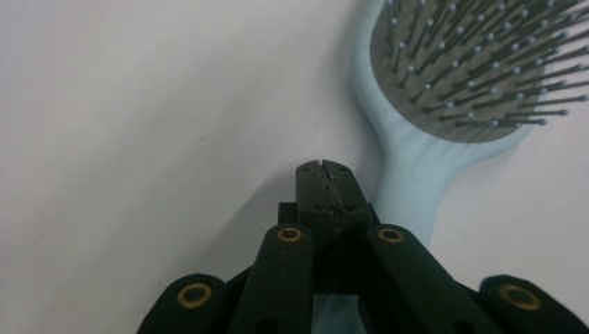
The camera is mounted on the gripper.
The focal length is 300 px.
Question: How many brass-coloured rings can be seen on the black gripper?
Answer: There are four brass-coloured rings on the gripper.

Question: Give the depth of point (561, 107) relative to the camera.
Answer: Its depth is about 4.9 in.

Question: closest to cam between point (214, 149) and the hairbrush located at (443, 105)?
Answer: The hairbrush located at (443, 105) sits closer.

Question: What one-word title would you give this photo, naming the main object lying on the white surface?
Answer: Hairbrush

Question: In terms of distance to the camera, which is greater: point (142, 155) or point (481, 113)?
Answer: It would be point (142, 155).

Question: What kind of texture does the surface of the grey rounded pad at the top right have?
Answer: It has a fine, woven-looking mesh texture.

